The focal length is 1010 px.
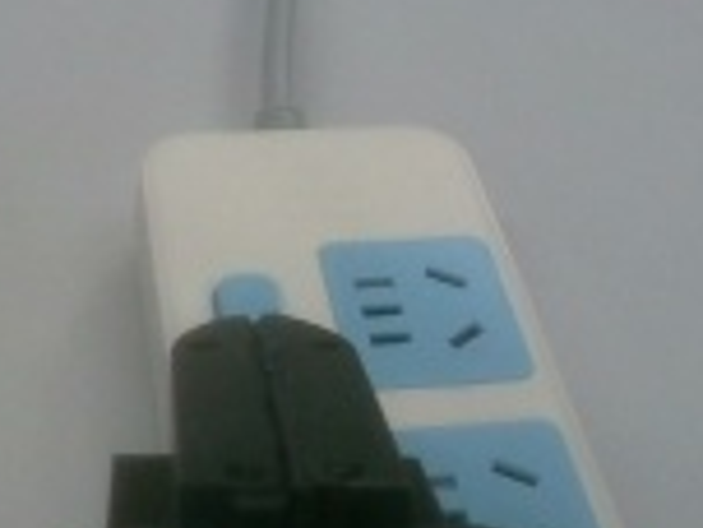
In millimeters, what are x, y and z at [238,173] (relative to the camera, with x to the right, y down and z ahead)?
(-24, -19, 209)

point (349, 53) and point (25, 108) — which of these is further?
point (349, 53)

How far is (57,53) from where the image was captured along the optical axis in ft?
0.856

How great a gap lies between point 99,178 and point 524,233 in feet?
0.339

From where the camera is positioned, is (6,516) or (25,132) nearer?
(6,516)

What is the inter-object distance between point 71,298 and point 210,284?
43 millimetres

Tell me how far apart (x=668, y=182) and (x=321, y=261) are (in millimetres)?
118

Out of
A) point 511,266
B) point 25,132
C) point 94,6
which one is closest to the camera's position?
point 511,266

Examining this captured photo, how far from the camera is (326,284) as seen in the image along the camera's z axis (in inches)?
7.61

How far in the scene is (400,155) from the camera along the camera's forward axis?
223 millimetres

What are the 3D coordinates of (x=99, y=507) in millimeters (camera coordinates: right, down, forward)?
(-48, 46, 185)

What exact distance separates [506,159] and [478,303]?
0.081m

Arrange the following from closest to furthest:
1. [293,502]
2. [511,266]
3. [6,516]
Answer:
[293,502], [6,516], [511,266]

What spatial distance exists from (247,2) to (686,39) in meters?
0.128

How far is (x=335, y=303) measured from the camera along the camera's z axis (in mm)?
191

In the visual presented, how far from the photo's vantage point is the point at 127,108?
0.253 m

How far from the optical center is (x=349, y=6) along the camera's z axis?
29.7 centimetres

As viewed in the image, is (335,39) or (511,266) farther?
(335,39)

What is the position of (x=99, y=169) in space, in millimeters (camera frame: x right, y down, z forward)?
(-61, -23, 239)

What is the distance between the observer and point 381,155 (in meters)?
0.222

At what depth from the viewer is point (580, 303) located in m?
0.244

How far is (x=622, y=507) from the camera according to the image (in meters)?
0.212

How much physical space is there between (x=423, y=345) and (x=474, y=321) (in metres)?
0.012
